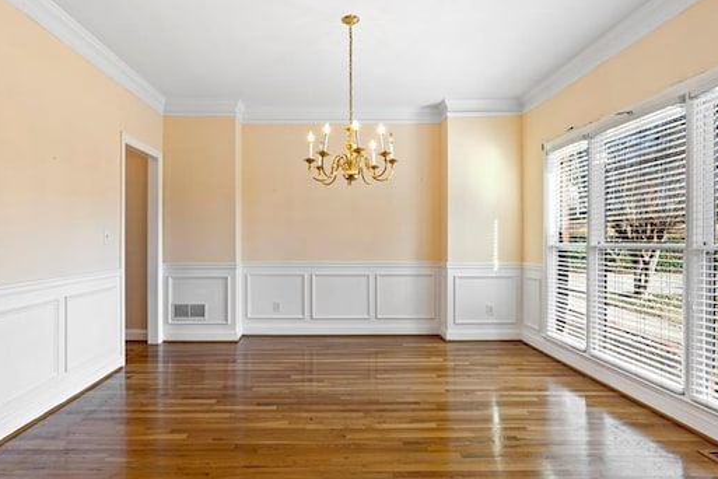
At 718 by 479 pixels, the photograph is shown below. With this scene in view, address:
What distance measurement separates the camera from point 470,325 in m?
5.59

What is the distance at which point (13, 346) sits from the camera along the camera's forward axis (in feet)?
9.01

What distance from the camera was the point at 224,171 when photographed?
537 centimetres

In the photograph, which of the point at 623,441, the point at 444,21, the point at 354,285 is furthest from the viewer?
the point at 354,285

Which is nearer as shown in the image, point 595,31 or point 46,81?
point 46,81

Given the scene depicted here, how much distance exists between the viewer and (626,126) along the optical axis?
3.78m

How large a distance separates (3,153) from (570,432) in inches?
155

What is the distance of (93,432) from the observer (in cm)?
278

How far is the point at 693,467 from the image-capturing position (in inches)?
100

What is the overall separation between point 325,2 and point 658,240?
9.58ft

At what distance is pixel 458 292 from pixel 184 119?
390cm

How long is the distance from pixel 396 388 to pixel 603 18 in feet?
10.7

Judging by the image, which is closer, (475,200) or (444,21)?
(444,21)

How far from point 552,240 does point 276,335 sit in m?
3.37

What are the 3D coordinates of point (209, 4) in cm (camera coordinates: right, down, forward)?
(-105, -164, 311)

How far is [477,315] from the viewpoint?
5.60 meters

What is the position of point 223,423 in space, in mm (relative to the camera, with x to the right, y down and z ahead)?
(-902, 1219, 2949)

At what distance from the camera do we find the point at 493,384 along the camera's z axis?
153 inches

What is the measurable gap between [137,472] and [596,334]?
12.3 feet

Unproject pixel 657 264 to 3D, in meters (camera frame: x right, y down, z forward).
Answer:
(2.16, 0.18, 3.47)

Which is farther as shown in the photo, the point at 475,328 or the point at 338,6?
the point at 475,328

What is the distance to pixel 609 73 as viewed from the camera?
394cm

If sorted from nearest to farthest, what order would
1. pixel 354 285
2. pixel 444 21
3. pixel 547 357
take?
1. pixel 444 21
2. pixel 547 357
3. pixel 354 285
